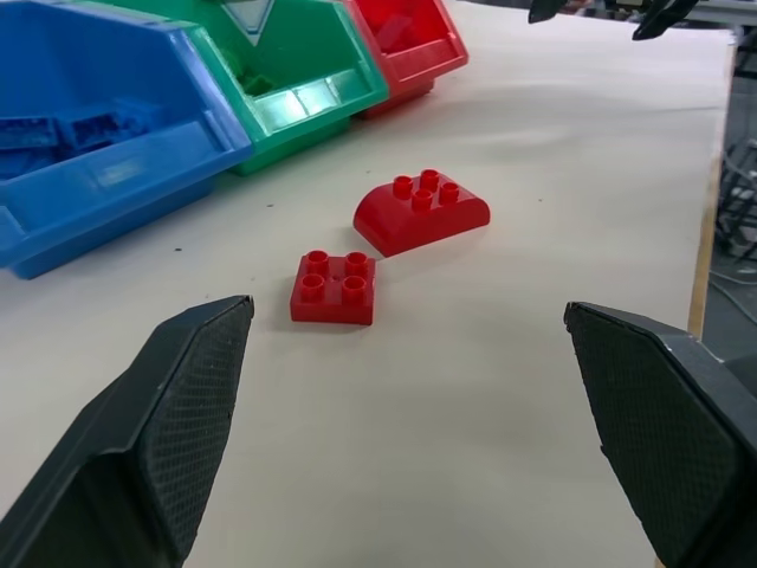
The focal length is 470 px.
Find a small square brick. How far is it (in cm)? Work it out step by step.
Pixel: (334, 288)
Endpoints: (294, 285), (373, 289)
Span in pixels = √((373 − 294)² + (289 − 285)²) = 79 px
Actual span ≈ 3.1 cm
Depth = focal length × actual span / span in pixels = 470 × 3.1 / 79 = 18.4 cm
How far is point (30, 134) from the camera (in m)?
0.25
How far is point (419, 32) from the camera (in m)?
0.39
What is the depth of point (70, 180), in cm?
17.9
